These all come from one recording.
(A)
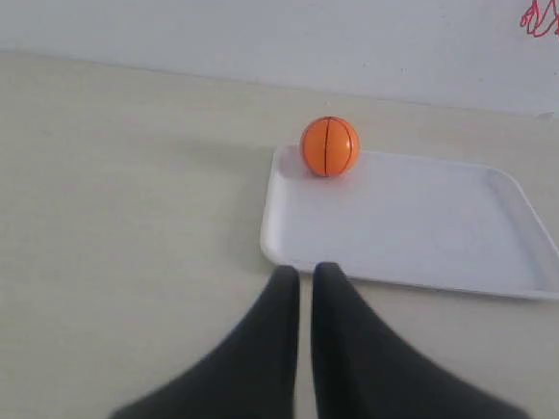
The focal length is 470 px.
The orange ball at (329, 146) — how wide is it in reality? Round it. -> roughly 6cm
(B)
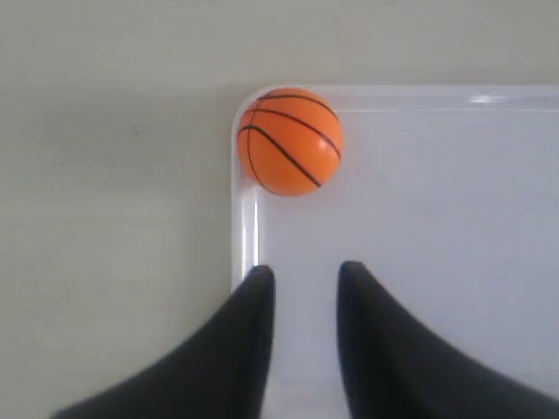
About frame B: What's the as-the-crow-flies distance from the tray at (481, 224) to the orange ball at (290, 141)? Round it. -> roughly 14cm
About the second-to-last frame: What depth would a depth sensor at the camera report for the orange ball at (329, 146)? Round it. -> roughly 45cm
